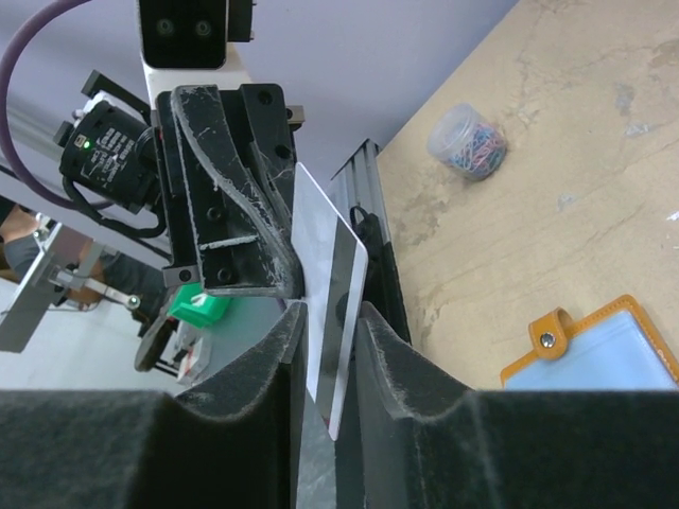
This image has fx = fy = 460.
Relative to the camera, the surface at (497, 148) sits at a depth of 44.6 cm.
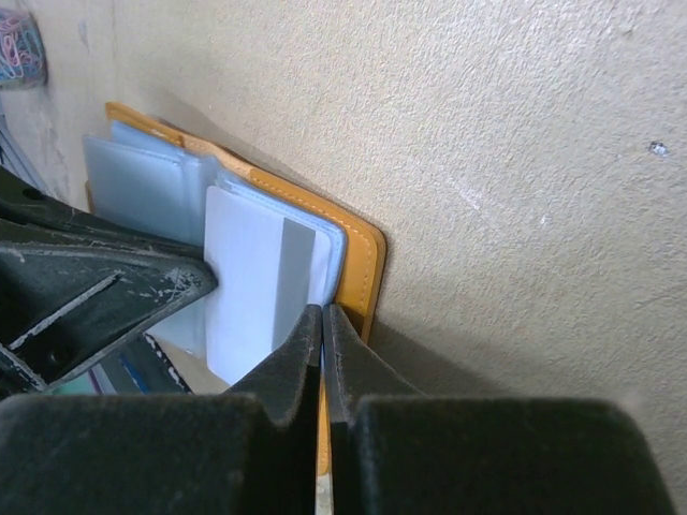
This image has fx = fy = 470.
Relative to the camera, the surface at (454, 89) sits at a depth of 10.3 cm.
